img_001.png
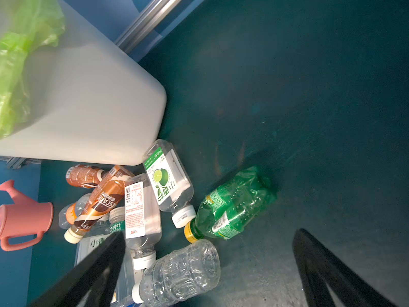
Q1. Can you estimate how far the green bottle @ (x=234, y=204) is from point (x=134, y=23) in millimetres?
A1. Around 432 mm.

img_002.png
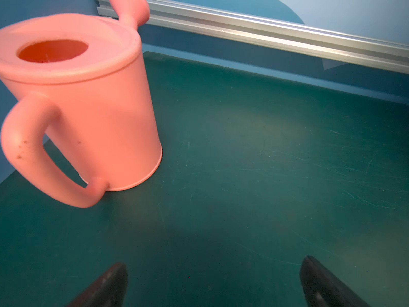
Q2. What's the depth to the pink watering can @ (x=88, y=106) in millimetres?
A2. It's roughly 113 mm from the lens.

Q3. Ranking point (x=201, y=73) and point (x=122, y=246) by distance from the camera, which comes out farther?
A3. Point (x=201, y=73) is deeper.

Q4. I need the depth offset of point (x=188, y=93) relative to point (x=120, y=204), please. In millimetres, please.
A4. 130 mm more distance.

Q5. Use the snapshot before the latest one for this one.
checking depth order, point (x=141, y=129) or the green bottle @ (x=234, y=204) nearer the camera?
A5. Going with the green bottle @ (x=234, y=204).

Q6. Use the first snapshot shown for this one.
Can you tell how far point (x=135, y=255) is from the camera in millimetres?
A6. Point (x=135, y=255) sits about 326 mm away.

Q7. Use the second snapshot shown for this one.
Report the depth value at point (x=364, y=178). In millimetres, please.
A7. Close to 213 mm.

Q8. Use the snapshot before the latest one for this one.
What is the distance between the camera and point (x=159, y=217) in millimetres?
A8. Close to 357 mm.

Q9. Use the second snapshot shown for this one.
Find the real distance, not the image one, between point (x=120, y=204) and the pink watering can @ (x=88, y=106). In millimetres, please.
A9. Around 99 mm.

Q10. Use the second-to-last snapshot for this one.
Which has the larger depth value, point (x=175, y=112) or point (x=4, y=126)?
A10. Point (x=175, y=112) is deeper.

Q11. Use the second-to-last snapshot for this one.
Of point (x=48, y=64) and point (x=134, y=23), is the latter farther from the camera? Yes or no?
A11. yes

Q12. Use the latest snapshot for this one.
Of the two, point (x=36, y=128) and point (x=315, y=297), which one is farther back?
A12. Looks like point (x=36, y=128).

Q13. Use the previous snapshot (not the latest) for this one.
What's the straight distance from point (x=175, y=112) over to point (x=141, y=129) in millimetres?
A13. Just about 87 mm.

